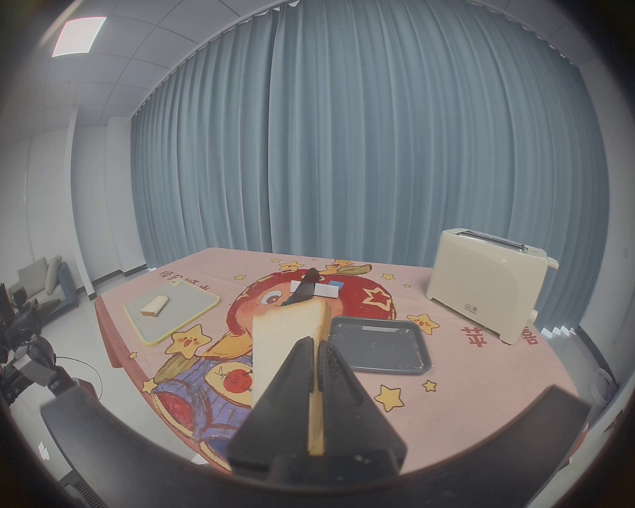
(1) The spot at pixel [454, 336] vs the spot at pixel [429, 379]: is the first one nearer the camera?
Solution: No
(2) If you stretched a string from the spot at pixel [399, 275] straight to the spot at pixel [429, 379], how long would it be?
Solution: 13.0 inches
(3) Which is the more faraway one, the spot at pixel [179, 384] or the spot at pixel [399, 275]?
Solution: The spot at pixel [399, 275]
(4) Is the spot at pixel [248, 370] or the spot at pixel [212, 271] the nearer one?
Solution: The spot at pixel [248, 370]
